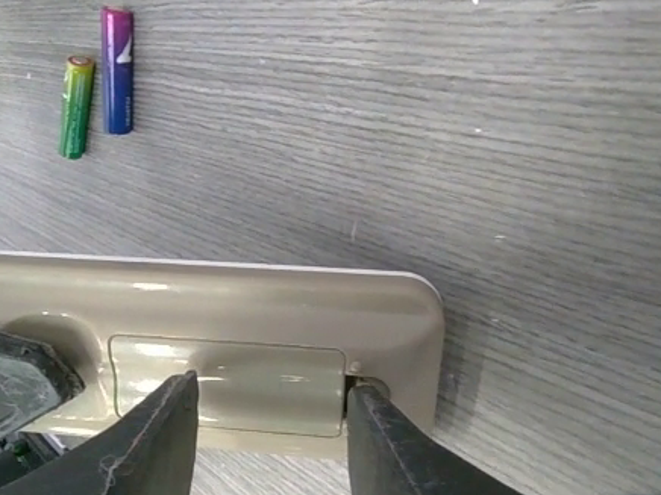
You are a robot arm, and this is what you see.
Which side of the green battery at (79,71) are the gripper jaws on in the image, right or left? right
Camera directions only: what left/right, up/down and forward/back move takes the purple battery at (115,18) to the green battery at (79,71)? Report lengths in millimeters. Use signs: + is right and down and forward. [-22, 7, 29]
